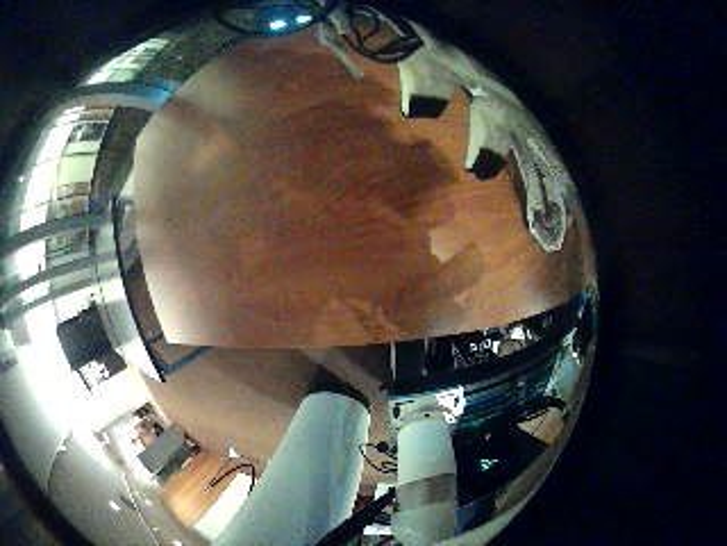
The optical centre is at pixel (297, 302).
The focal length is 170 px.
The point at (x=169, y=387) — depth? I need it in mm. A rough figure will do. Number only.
2723
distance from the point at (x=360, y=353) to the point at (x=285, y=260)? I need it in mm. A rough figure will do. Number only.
960
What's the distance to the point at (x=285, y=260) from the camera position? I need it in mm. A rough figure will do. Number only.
180
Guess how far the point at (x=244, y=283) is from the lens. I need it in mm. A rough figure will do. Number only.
210
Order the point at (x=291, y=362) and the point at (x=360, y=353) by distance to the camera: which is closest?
point at (x=360, y=353)
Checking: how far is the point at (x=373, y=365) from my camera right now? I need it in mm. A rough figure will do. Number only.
964
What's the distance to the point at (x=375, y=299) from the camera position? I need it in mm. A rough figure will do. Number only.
156
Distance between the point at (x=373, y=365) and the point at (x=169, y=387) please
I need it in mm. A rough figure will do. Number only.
3779
